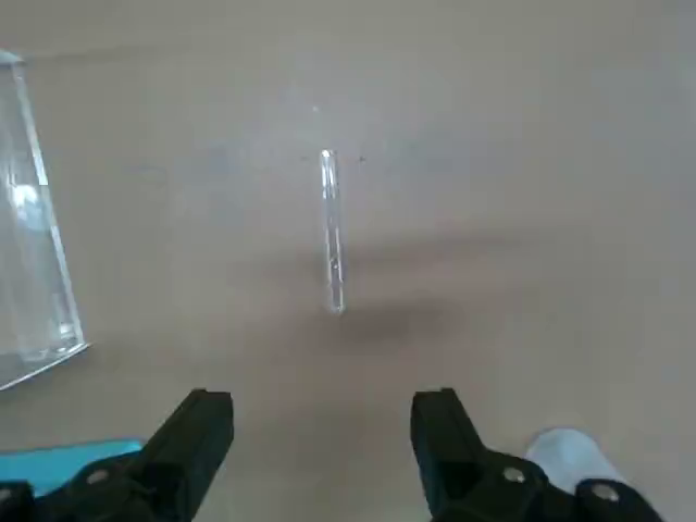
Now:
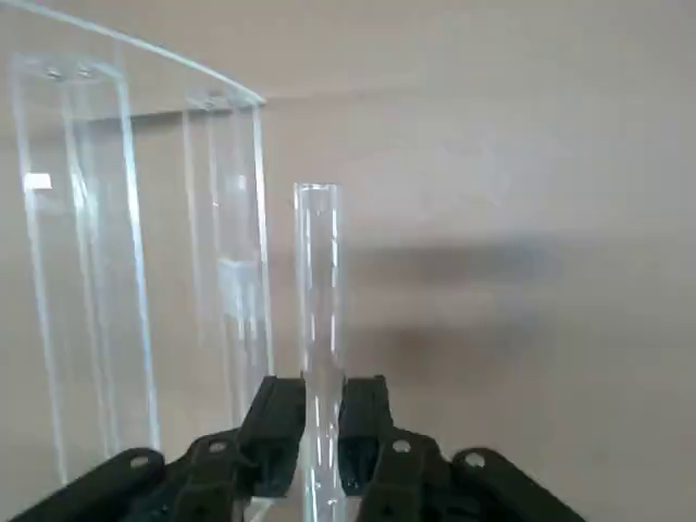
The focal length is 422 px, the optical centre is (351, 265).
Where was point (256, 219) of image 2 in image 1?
[32, 152]
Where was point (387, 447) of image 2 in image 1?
on the gripper
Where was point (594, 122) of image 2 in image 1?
[253, 69]
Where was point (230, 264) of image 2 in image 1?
[18, 189]
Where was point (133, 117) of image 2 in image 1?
out of view
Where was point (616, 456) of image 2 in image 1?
[301, 291]
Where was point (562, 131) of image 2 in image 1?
[235, 76]
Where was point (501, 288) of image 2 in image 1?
[213, 187]
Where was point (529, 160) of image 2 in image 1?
[217, 97]
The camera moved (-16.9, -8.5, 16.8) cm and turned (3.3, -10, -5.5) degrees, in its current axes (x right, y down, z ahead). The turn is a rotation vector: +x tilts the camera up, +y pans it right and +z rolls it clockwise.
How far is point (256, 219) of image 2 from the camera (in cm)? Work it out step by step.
Match in image 1: (32, 152)
Lens distortion: small
Corrected for the turn = (32, 152) rotated by (-3.3, 10, 5.5) degrees = (148, 165)
Disparity in x = 148 - 256 = -108 px
Pixels from centre = 148 - 351 = -203 px
Depth = (focal length × move right - pixels from centre × move ahead) / disparity = (422 × (-16.9) - (-203) × 16.8) / (-108) = (-7131.8 - (-3410.4)) / (-108) = -3721.4 / (-108) = 34.5 cm
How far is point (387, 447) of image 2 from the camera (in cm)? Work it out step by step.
Match in image 1: it moves with the camera, so can't triangulate
Depth ≈ 10.1 cm
